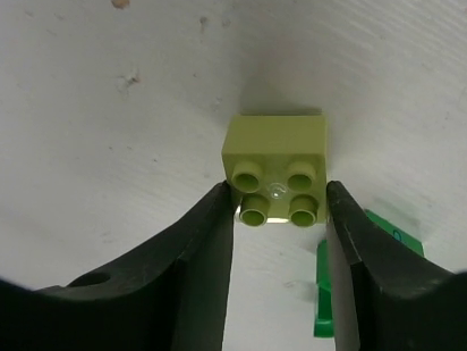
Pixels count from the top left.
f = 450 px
**Question:** Before the grasp: does the small green brick at (273, 153) fit within a 5 centimetres grip aperture?
**Answer:** Yes

**Question:** So how far away from us is the small green brick at (273, 153) in this picture? Roughly is fine. Write numbers in words.
**Answer:** Thirteen centimetres

